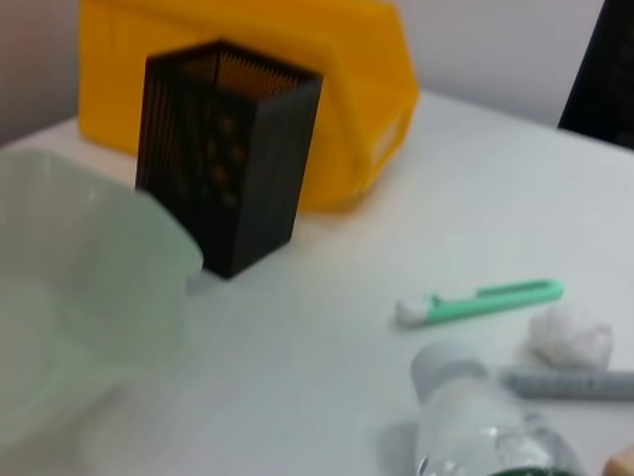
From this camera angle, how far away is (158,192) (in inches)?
18.63

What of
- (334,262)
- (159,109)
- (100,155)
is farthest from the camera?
(100,155)

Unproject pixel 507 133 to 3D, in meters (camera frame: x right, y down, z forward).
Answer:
(0.170, -0.094, 0.787)

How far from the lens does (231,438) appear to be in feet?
1.193

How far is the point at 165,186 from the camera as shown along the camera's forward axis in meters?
0.469

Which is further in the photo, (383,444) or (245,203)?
(245,203)

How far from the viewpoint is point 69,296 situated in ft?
1.375

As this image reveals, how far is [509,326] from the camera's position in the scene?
0.492 metres

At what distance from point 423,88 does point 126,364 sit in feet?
2.049

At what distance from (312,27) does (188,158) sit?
0.705ft

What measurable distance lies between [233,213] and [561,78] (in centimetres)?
50.0

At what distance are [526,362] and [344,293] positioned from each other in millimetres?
105

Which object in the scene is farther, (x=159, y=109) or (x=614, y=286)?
(x=614, y=286)

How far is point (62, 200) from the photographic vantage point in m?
0.430

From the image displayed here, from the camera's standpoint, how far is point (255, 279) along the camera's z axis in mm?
482

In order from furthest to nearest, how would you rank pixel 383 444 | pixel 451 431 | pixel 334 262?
pixel 334 262 → pixel 383 444 → pixel 451 431

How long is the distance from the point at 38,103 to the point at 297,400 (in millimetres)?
389

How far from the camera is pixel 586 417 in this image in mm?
430

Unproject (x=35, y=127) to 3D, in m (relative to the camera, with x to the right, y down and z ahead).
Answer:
(-0.220, -0.087, 0.669)

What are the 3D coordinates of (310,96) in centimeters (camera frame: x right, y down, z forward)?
(-0.4, -7.7, 47.0)

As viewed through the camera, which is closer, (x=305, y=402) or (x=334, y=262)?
(x=305, y=402)

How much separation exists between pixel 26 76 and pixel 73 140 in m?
0.088

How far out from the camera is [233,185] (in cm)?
44.7
